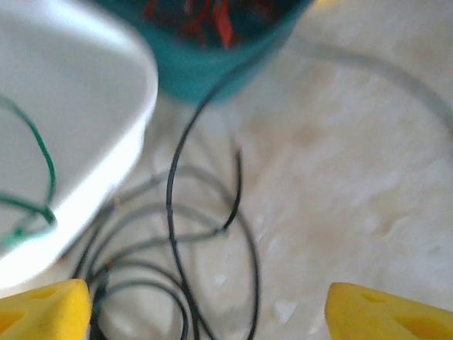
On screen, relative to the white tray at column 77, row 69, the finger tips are lower.
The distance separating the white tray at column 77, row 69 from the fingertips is 0.19 m.
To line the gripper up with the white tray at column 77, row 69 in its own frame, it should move 0.09 m to the left and 0.05 m up.
